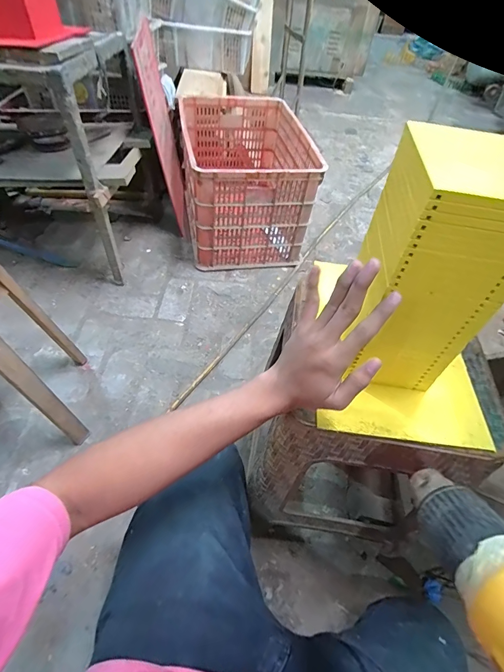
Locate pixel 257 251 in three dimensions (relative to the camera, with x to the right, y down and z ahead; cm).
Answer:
(2.2, -31.7, 129.8)

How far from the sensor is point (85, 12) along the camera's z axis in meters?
1.143

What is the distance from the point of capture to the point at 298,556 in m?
0.724

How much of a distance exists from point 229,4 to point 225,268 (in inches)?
49.89

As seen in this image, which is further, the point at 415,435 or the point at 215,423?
the point at 415,435

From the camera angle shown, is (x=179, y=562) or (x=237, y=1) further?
(x=237, y=1)

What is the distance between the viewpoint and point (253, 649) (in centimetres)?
42.0

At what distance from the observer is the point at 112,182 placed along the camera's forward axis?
37.20 inches

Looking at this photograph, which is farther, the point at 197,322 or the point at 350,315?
the point at 197,322

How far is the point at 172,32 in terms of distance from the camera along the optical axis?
1.649m

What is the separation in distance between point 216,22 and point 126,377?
5.625 ft

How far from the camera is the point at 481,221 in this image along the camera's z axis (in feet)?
0.888

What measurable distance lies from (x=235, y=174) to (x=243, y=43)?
3.637 feet

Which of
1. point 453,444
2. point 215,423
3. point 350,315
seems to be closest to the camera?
point 350,315

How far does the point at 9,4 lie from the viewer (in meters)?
0.773

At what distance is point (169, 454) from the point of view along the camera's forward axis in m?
0.343

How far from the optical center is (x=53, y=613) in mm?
646

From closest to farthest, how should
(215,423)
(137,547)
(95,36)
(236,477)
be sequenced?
(215,423) → (137,547) → (236,477) → (95,36)

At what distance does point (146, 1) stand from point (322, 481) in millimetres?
1716

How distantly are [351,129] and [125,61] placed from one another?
6.085 feet

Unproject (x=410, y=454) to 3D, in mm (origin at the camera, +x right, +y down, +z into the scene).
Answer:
(195, 147, 426)

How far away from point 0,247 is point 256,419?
1416mm

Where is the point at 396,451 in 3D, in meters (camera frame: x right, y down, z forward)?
(0.179, 0.143, 0.427)
